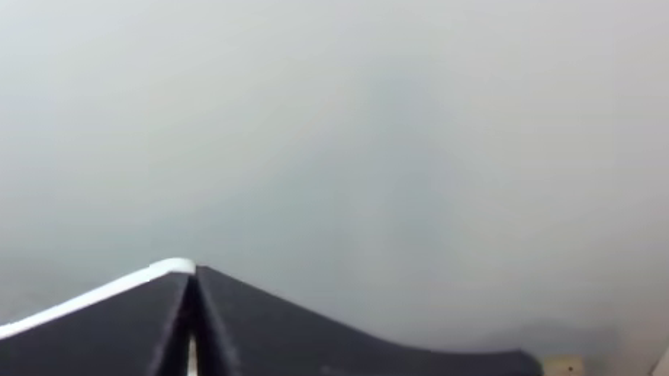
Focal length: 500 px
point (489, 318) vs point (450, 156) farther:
Point (489, 318)
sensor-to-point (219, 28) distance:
0.46 metres
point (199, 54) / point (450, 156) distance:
0.29 metres
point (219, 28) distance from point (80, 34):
0.15 metres
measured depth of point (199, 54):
0.48 metres
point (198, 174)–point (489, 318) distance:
0.45 metres
